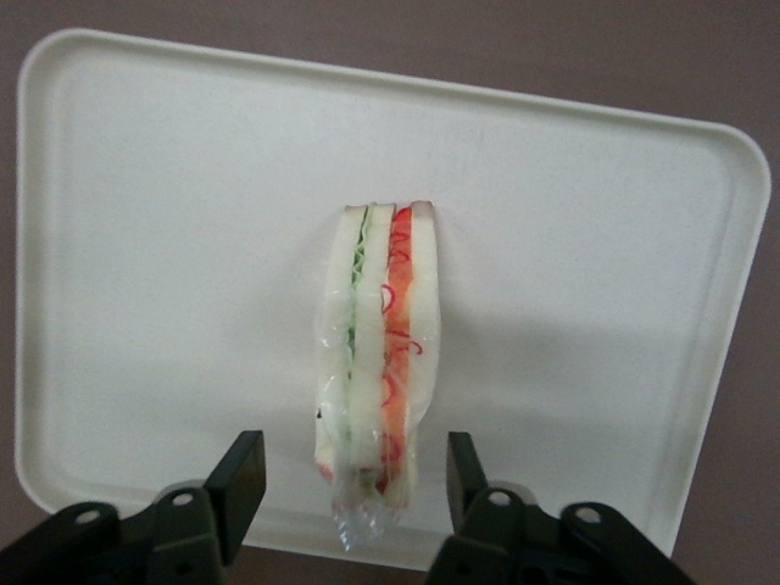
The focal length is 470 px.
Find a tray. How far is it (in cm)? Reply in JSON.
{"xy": [148, 244], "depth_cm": 25.3}
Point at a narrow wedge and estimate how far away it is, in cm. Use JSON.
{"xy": [375, 367], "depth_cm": 18.9}
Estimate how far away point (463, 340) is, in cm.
26.1
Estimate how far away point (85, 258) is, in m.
0.254
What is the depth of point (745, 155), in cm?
24.1
